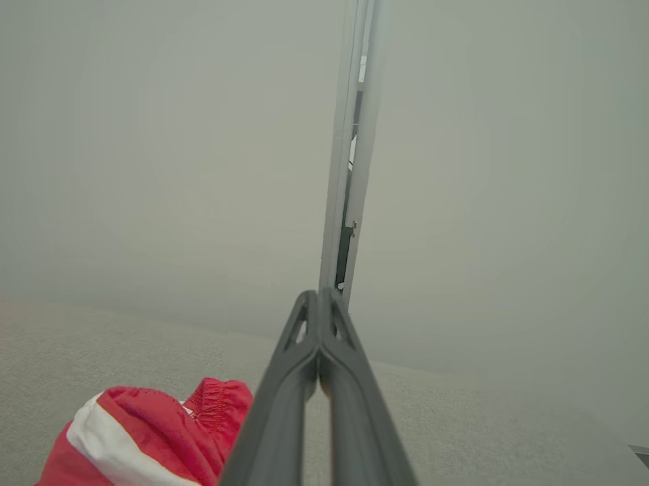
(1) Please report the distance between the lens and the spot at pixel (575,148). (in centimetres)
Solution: About 53.6 centimetres
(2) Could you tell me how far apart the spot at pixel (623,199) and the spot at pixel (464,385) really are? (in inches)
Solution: About 16.1 inches
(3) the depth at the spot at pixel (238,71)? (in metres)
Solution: About 0.587 metres
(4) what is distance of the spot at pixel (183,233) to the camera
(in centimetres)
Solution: About 69.0 centimetres
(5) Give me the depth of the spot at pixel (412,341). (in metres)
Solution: About 0.674 metres
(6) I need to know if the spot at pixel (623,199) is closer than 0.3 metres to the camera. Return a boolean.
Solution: False
